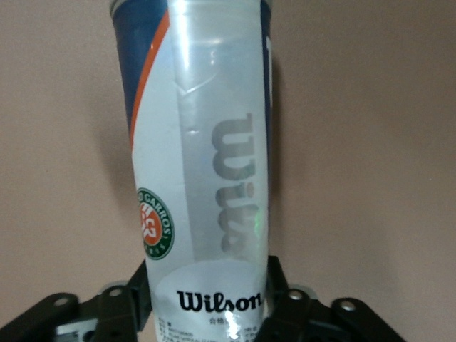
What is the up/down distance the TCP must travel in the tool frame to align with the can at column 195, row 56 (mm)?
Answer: 110 millimeters up
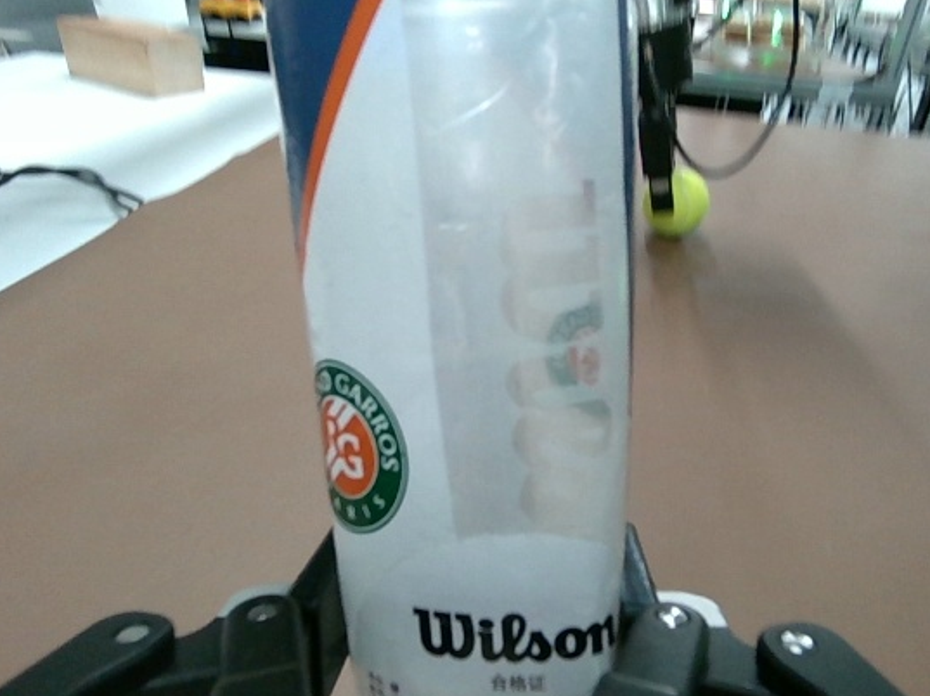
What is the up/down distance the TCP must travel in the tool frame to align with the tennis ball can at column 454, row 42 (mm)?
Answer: 109 millimeters up
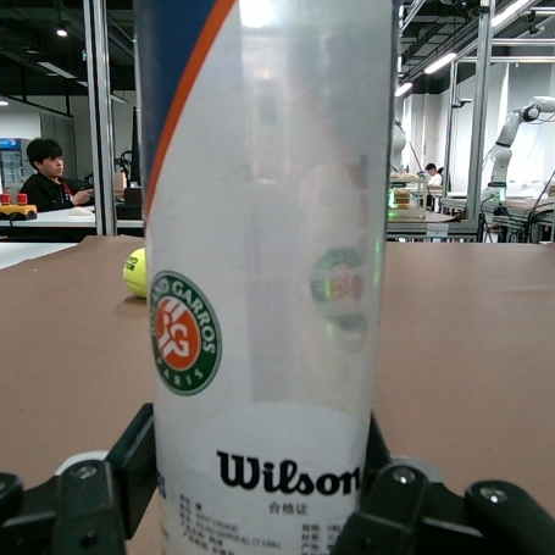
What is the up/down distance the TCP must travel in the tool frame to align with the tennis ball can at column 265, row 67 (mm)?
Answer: 109 millimeters up
